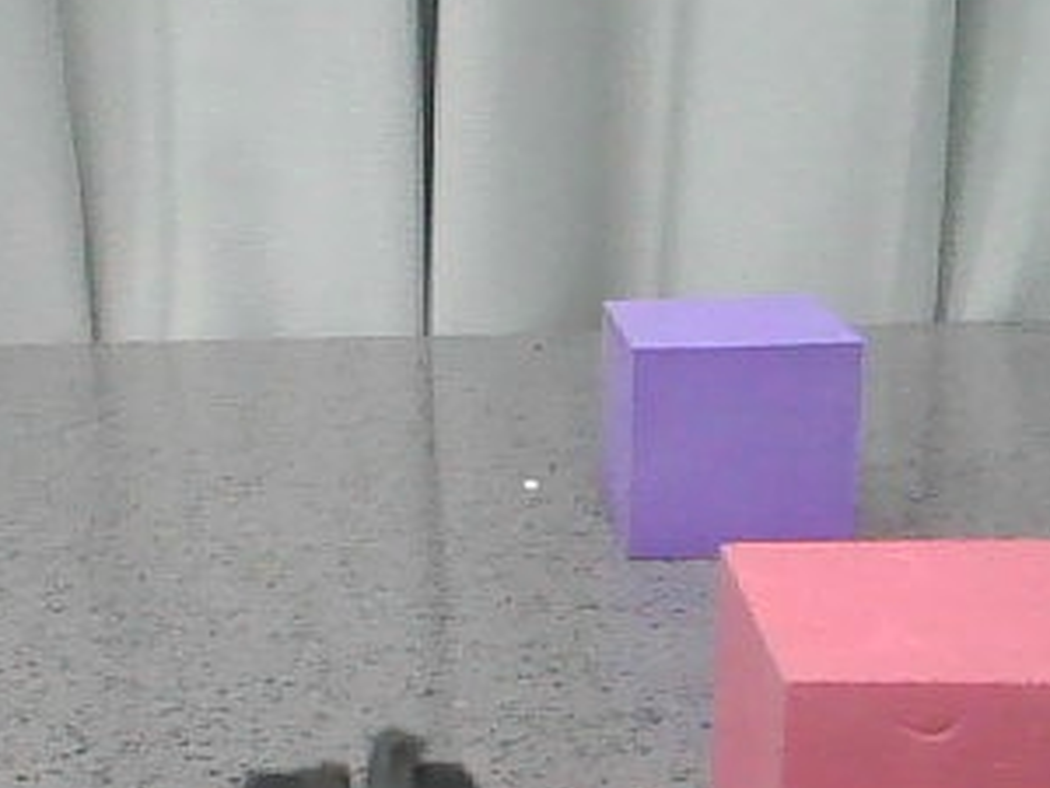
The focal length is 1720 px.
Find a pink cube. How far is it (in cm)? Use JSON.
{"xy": [953, 726], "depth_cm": 25.8}
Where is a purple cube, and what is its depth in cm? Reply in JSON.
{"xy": [736, 394], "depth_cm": 45.3}
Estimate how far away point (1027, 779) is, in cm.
26.0
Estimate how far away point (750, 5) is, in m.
0.648
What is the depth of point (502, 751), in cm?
37.0
